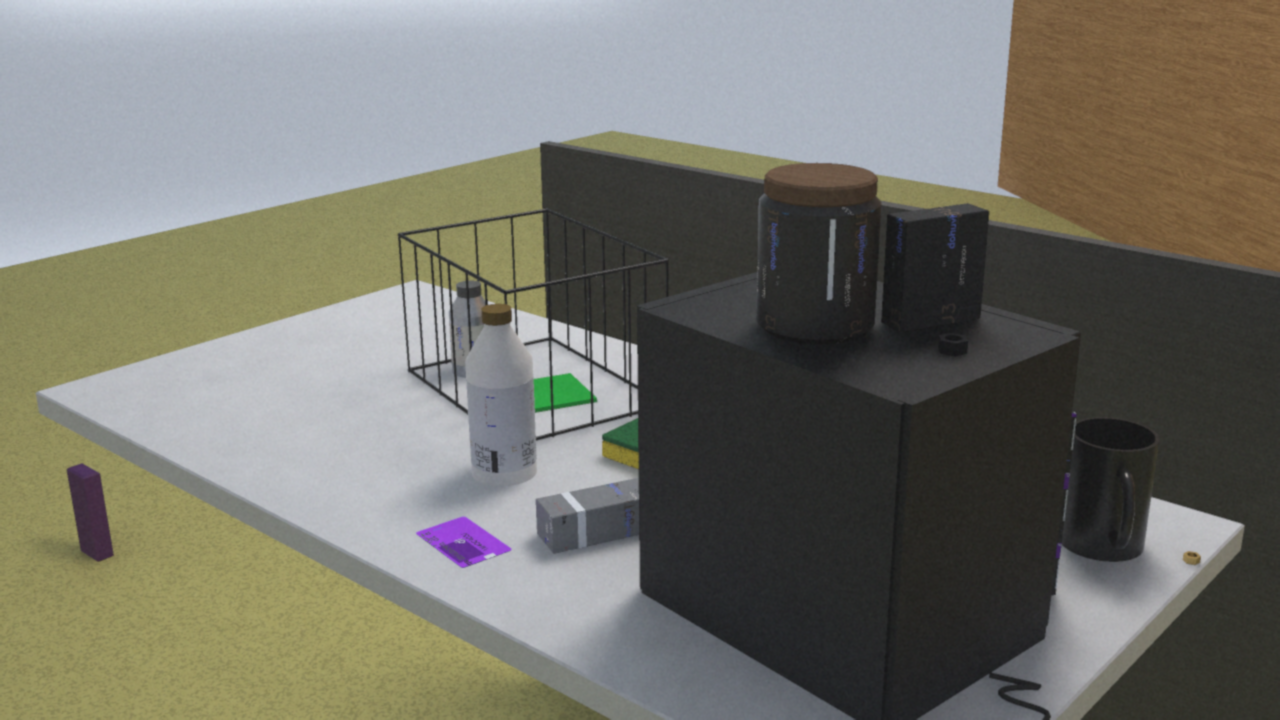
> distance the mug seen at (1110, 489) and the jar seen at (818, 252)
(Unit: millimetres) Roughly is fine. Digits only.
409
> closest to cam between the card seen at (463, 541) and the jar seen at (818, 252)?
jar
> Has point (265, 509) got more than 650 millimeters of space between it and the camera? True or false?
True.
> How far does the mug seen at (1110, 489) lie from the point of view of this shot, in millimetres? Roughly is fine. Digits only.
1180
> Estimate the distance from the camera to the box seen at (934, 266). (Unit: millimetres) Roughly is fine. Digits only.
1004
> What's the distance to point (650, 581) from the camera position, in millimetres? Roughly is fine. Digits only.
1147
